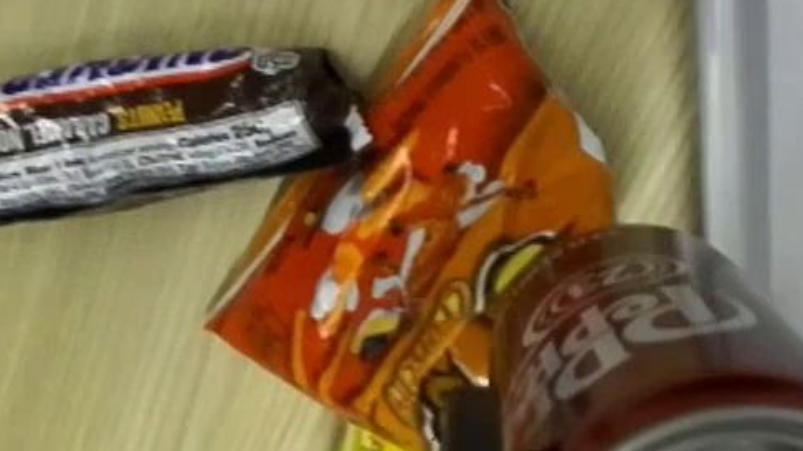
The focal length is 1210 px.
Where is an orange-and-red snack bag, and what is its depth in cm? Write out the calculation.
Pixel: (402, 237)
Edge pixels: (306, 391), (543, 77)
Span in pixels = √((543 − 306)² + (391 − 77)²) = 393 px
Real span ≈ 9.4 cm
Distance = focal length × real span ÷ span in pixels = 1210 × 9.4 ÷ 393 = 28.9 cm
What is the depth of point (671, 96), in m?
0.315
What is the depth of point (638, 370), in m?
0.153
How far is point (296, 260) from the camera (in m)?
0.300
